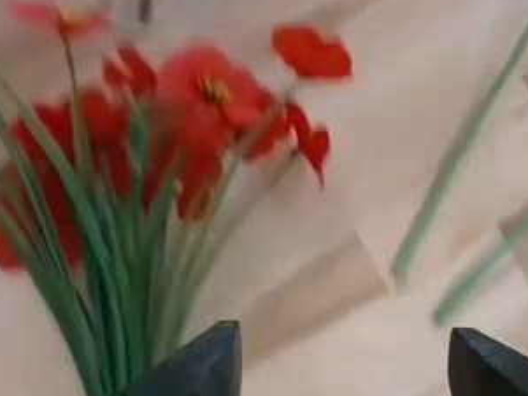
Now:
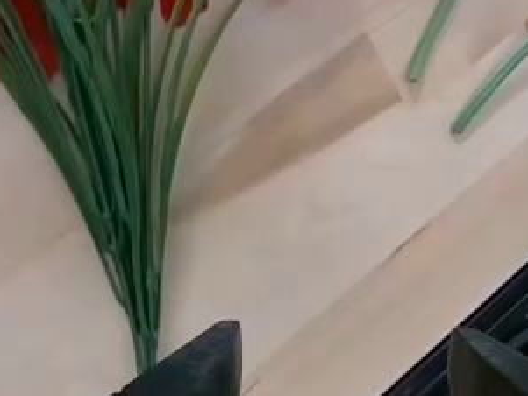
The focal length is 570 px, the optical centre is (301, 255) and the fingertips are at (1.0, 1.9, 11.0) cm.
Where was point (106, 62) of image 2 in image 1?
[124, 257]
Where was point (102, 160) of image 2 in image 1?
[111, 344]
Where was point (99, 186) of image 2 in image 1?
[105, 368]
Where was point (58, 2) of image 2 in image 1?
[89, 209]
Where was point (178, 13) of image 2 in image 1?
[193, 213]
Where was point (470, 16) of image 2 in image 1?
[450, 221]
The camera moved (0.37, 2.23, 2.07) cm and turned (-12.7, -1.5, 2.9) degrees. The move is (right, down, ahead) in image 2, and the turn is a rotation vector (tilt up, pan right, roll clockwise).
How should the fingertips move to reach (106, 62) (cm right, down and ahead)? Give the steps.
Match in image 1: (124, 257)
Lens distortion: small
Corrected for the turn = (124, 257) rotated by (12.7, 1.5, -2.9) degrees = (134, 138)
Disparity in y = 138 - 62 = 76 px
Pixels from centre = 138 - 255 = -117 px
Depth = (focal length * move down - pixels from centre * move ahead) / disparity = (570 * 2.23 - (-117) * 2.07) / 76 = (1271.1 - (-242.19)) / 76 = 1513.29 / 76 = 19.9 cm
Right of the camera = (x - centre x) * depth / focal length = (106 - 301) * 19.9 / 570 = -6.8 cm
Down from the camera = (y - centre y) * depth / focal length = (62 - 255) * 19.9 / 570 = -6.7 cm
Offset = (right, down, depth) - fingertips = (-6.8, -6.7, 19.9) - (1.0, 1.9, 11.0) = (-7.8, -8.6, 8.9) cm
Would the fingertips close on that exact spot? no
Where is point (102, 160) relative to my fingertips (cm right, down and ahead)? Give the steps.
Match in image 1: (111, 344)
Lens distortion: small
Corrected for the turn = (111, 344) rotated by (12.7, 1.5, -2.9) degrees = (131, 226)
Disparity in y = 226 - 160 = 66 px
Pixels from centre = 226 - 255 = -29 px
Depth = (focal length * move down - pixels from centre * move ahead) / disparity = (570 * 2.23 - (-29) * 2.07) / 66 = (1271.1 - (-60.03)) / 66 = 1331.13 / 66 = 20.2 cm
Right of the camera = (x - centre x) * depth / focal length = (102 - 301) * 20.2 / 570 = -7.1 cm
Down from the camera = (y - centre y) * depth / focal length = (160 - 255) * 20.2 / 570 = -3.4 cm
Offset = (right, down, depth) - fingertips = (-7.1, -3.4, 20.2) - (1.0, 1.9, 11.0) = (-8.1, -5.3, 9.2) cm
Would the fingertips close on that exact spot? no
